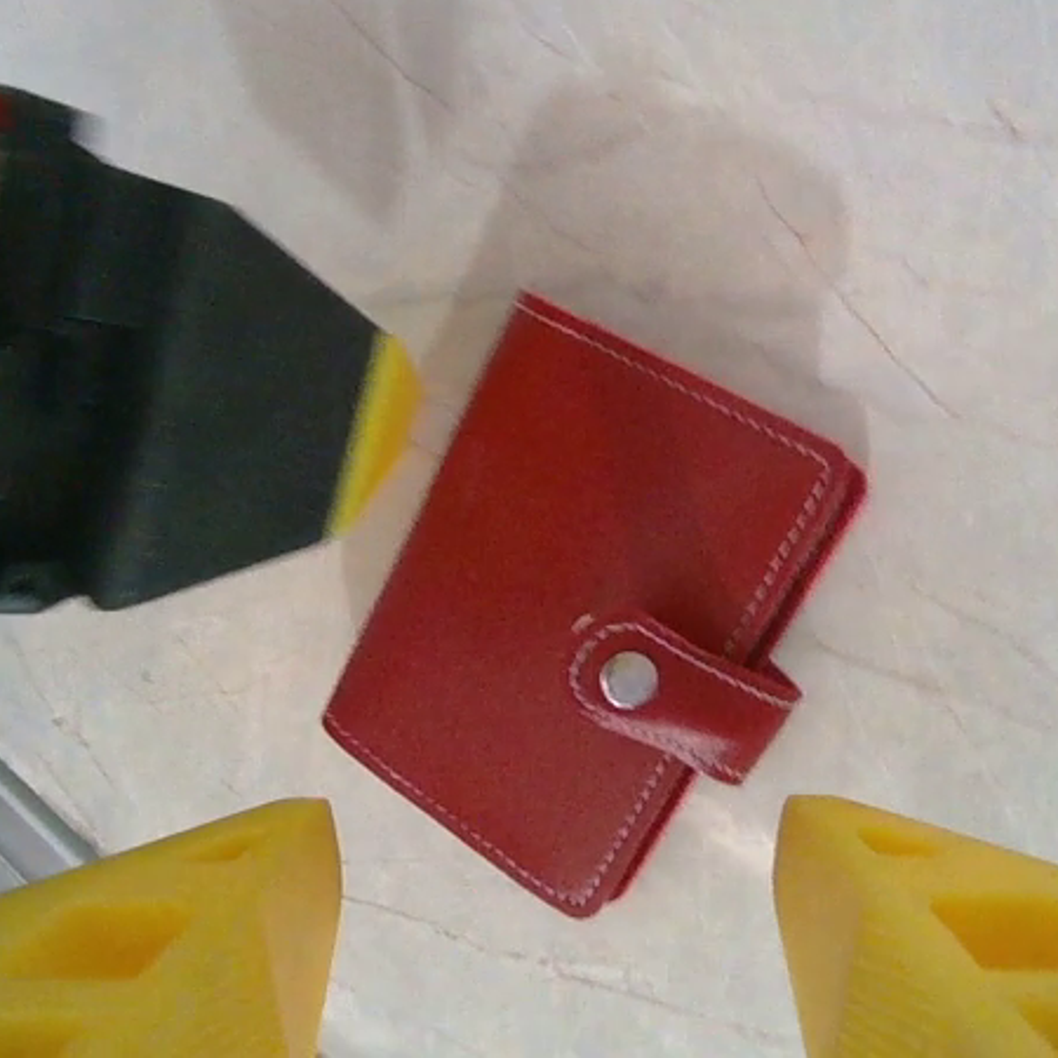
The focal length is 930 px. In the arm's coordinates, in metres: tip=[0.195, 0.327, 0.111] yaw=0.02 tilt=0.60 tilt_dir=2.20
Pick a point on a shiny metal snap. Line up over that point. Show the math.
Shiny metal snap: at (628, 680)
Going straight down, the gripper lands at: (712, 704)
Offset right in the picture ≈ -0.014 m
Offset up in the picture ≈ 0.005 m
Picture right, in the arm's axes = (cos(yaw), sin(yaw)) = (cos(0.02), sin(0.02)) = (1.000, 0.020)
Picture up, in the arm's axes = (-sin(yaw), cos(yaw)) = (-0.020, 1.000)
Move = offset right × picture right + offset up × picture up = -0.014 × (1.000, 0.020) + 0.005 × (-0.020, 1.000) = (-0.014, 0.005) m
Goal = tip + move = (0.195, 0.327) + (-0.014, 0.005) = (0.181, 0.332) m
Distance to move = √((-0.014)² + 0.005²) = 0.015 m
Lined up before the move (within 0.02 m)? 0.015 < 0.02, so yes
